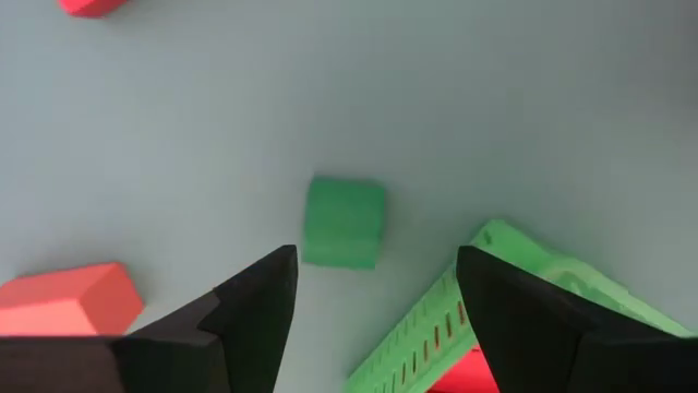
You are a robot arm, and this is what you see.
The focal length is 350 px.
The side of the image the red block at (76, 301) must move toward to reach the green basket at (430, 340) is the right.
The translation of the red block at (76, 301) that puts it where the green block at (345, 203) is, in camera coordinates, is 4 inches right, 2 inches up and 0 inches back.
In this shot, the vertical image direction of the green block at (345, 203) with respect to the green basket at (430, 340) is up.
